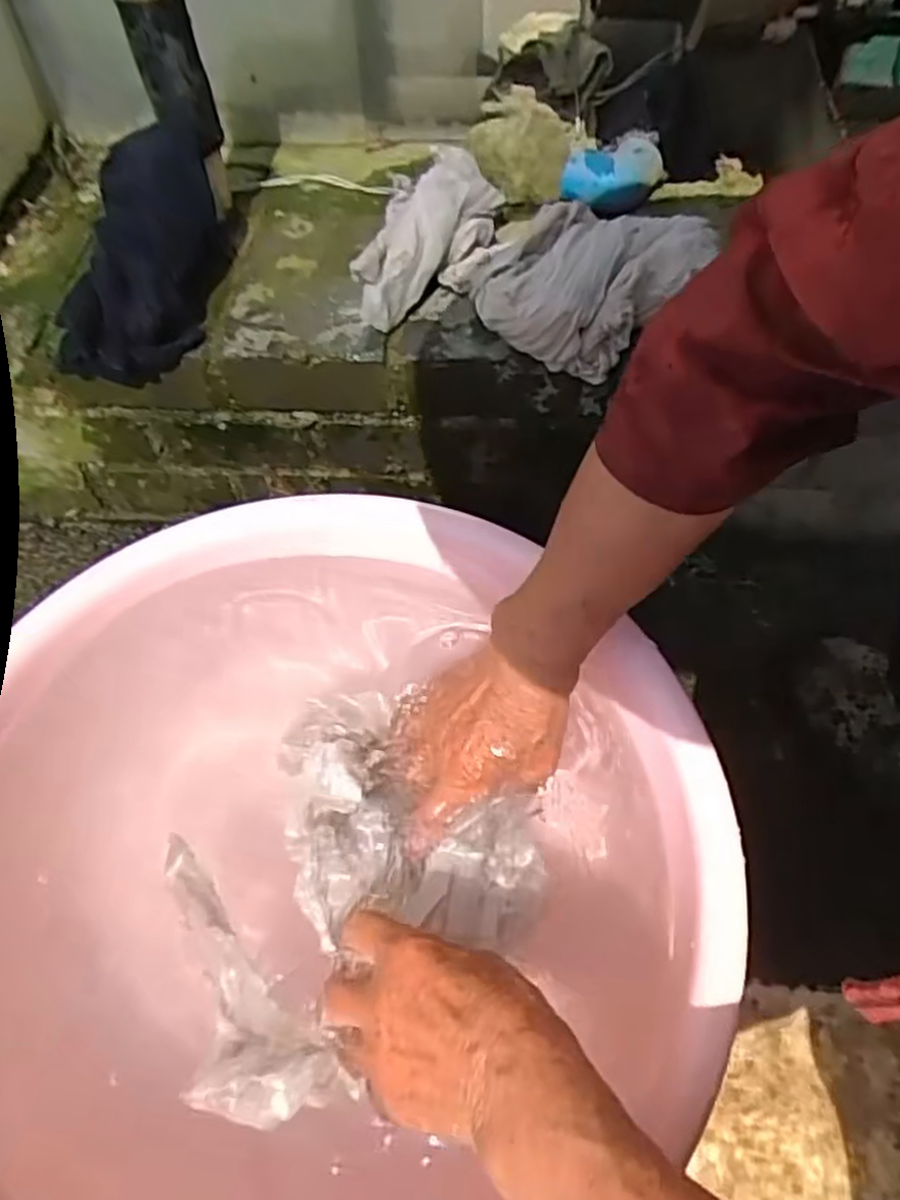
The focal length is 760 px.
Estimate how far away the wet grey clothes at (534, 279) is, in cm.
49.6
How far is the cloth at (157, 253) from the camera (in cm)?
52.5
